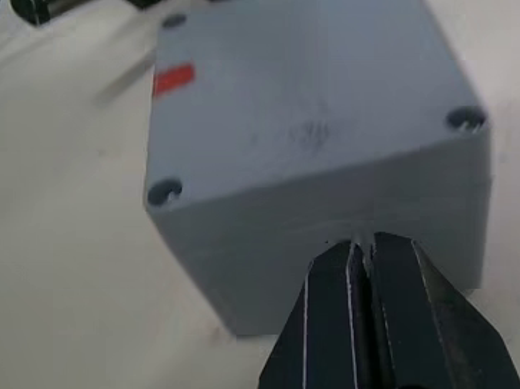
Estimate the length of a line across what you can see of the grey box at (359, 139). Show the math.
Real span ~ 6.2 cm
Endpoints: (144, 188), (484, 111)
Apparent span = sqrt((484 - 144)**2 + (188 - 111)**2) = 349 px
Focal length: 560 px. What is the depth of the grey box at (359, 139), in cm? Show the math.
Depth = focal length * real span / apparent span = 560 * 6.2 / 349 = 9.9 cm
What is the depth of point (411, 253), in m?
0.095
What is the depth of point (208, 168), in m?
0.101
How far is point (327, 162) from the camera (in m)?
0.096
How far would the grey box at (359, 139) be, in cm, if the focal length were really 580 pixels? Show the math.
Depth = focal length * real span / apparent span = 580 * 6.2 / 349 = 10.3 cm
